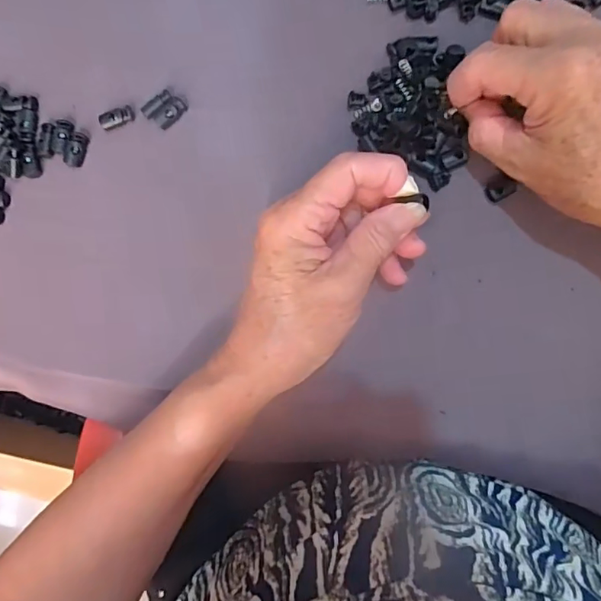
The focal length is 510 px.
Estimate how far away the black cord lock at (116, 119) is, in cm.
31.8
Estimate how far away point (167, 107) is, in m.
0.308
